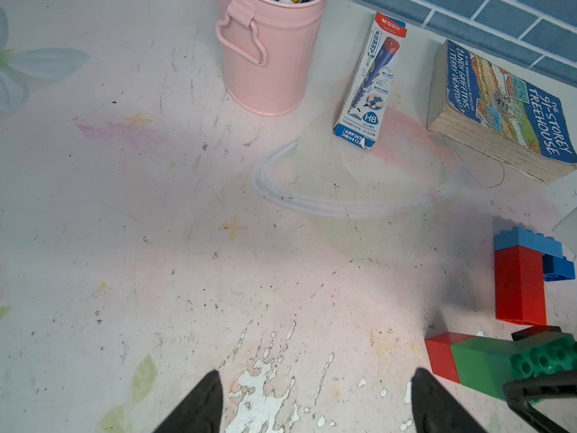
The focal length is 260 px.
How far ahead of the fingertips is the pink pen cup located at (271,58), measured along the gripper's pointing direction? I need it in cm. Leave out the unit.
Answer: 20.2
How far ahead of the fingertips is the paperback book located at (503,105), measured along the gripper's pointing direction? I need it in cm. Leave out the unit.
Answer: 31.8
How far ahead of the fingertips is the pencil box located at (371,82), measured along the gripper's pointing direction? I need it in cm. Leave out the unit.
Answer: 30.3
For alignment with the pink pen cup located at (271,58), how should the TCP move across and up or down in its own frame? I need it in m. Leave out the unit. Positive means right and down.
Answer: [-0.040, -0.107]
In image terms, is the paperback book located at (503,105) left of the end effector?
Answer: No
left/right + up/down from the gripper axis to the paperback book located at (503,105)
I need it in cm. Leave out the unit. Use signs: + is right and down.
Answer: [25.3, -6.5]
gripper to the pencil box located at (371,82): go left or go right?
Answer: right
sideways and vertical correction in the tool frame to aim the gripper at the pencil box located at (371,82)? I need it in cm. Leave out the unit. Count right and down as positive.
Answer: [6.8, -9.1]
